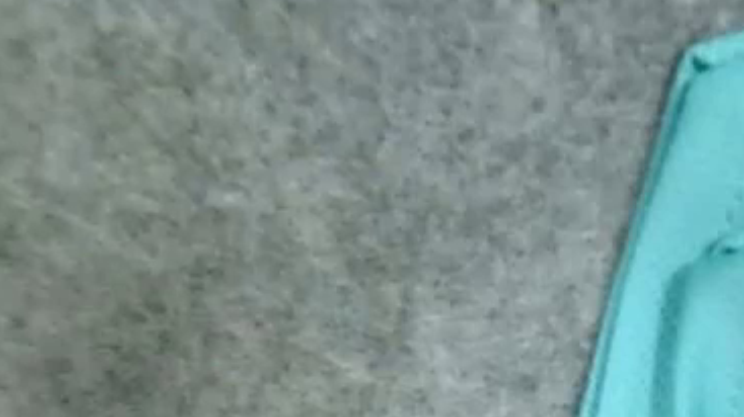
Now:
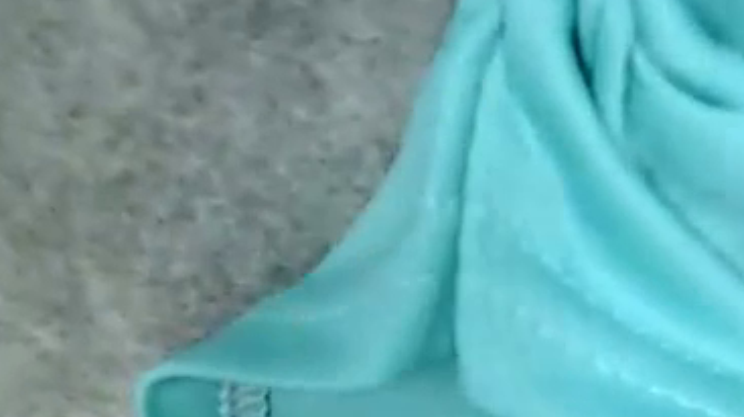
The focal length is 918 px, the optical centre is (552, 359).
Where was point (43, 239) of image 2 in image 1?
[386, 264]
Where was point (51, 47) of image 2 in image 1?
[460, 66]
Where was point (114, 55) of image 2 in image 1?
[526, 79]
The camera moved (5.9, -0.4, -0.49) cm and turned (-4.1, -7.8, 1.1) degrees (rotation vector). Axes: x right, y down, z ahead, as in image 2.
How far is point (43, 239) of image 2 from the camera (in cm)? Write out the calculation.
Same point in image 1: (386, 264)
Lens distortion: small
Corrected for the turn = (386, 264) rotated by (4.1, 7.8, -1.1) degrees = (509, 201)
Parallax in x = 509 - 43 = 466 px
Pixels from centre = 509 - 552 = -43 px
Depth = (focal length * move right - pixels from centre * move ahead) / parallax = (918 * 5.9 - (-43) * (-0.49)) / 466 = (5416.2 - 21.07) / 466 = 5395.13 / 466 = 11.6 cm
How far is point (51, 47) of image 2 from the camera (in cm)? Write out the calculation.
Same point in image 1: (460, 66)
Lens distortion: small
Corrected for the turn = (460, 66) rotated by (4.1, 7.8, -1.1) degrees = (578, -6)
Parallax in x = 578 - 51 = 527 px
Pixels from centre = 578 - 552 = 26 px
Depth = (focal length * move right - pixels from centre * move ahead) / parallax = (918 * 5.9 - 26 * (-0.49)) / 527 = (5416.2 - (-12.74)) / 527 = 5428.94 / 527 = 10.3 cm
